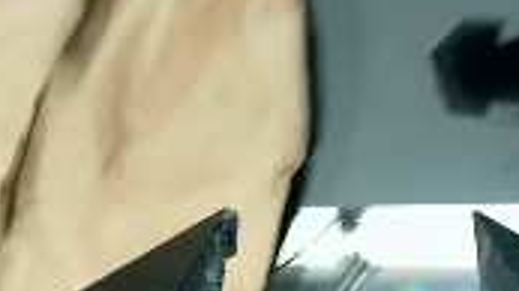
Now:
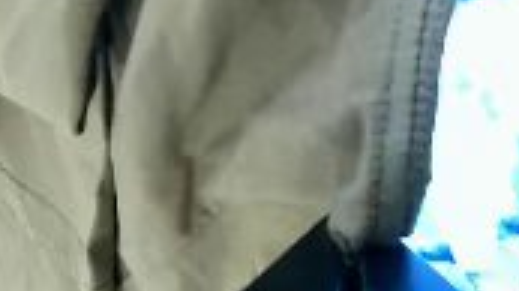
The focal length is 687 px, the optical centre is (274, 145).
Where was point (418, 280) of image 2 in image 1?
on the gripper
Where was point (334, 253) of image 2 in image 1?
on the gripper
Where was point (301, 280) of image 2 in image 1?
on the gripper
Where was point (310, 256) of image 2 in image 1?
on the gripper
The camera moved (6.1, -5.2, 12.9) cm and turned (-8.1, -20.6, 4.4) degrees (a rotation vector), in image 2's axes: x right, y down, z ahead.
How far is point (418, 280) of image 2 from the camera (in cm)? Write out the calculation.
Match in image 1: it moves with the camera, so can't triangulate
Estimated depth: about 12.4 cm
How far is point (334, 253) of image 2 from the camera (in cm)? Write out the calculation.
Match in image 1: it moves with the camera, so can't triangulate
Estimated depth: about 13.7 cm
